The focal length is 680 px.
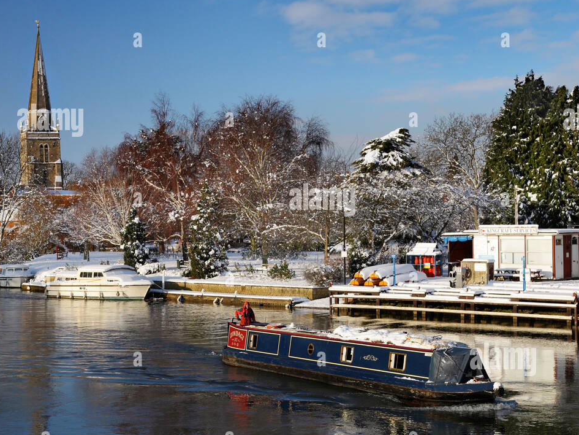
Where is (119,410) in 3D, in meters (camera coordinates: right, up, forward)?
(-4.82, -5.50, 19.60)

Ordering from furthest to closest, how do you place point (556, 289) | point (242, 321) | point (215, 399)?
point (556, 289) → point (242, 321) → point (215, 399)

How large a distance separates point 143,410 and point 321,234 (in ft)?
112

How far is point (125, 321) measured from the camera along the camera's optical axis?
38.2 meters

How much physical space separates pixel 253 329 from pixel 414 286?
1577 cm

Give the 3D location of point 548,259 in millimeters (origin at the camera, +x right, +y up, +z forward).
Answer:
(15779, -2571, 40844)

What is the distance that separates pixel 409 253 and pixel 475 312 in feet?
37.3

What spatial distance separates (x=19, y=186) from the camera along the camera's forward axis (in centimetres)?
7180

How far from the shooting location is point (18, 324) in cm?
3750

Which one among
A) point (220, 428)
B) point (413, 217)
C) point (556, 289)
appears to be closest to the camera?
point (220, 428)

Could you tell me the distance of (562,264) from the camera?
4126cm

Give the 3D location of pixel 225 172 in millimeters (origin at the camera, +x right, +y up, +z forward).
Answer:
(-5716, 4021, 61891)

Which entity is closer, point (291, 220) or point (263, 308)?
point (263, 308)

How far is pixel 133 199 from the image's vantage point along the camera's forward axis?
75.3m

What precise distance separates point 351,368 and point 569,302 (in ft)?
51.2

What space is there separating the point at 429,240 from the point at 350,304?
15.0 meters

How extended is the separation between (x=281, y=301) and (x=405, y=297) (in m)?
9.41

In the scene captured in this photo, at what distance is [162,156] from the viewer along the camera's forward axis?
2768 inches

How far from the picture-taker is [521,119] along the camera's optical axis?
59.7 m

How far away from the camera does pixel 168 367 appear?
25.4 meters

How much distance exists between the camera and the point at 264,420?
18.4 m

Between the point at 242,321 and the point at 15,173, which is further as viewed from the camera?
the point at 15,173

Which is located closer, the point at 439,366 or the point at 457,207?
the point at 439,366
